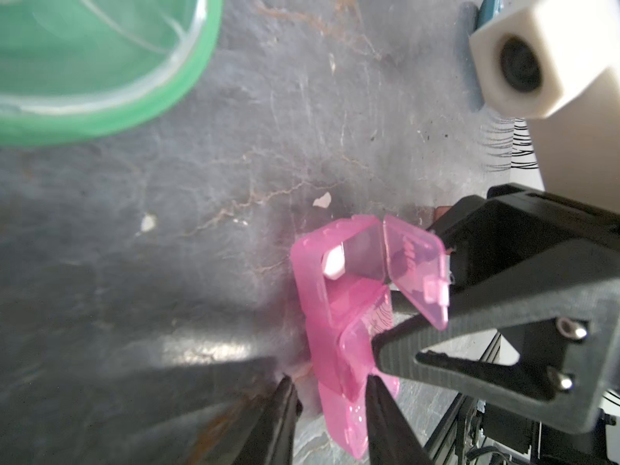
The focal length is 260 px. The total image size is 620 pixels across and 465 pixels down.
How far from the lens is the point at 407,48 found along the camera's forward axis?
6.16 inches

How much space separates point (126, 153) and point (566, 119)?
130 mm

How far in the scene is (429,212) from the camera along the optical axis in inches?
8.12

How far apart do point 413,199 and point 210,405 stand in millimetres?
160

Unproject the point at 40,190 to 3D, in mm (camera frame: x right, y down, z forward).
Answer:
(-51, -7, 54)

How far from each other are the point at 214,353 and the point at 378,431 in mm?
52

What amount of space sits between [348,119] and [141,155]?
0.087m

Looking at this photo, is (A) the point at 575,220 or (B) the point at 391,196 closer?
(A) the point at 575,220

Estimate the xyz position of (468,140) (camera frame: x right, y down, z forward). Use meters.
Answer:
(0.176, -0.096, 0.276)

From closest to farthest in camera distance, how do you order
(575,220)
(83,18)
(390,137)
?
1. (83,18)
2. (575,220)
3. (390,137)

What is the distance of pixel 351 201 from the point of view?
0.126 meters

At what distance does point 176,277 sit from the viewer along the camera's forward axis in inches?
2.84

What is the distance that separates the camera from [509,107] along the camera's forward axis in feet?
0.283

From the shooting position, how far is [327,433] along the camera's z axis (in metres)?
0.126

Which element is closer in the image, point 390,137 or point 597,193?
point 597,193

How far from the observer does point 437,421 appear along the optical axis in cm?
26.2

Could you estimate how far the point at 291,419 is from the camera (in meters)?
0.086
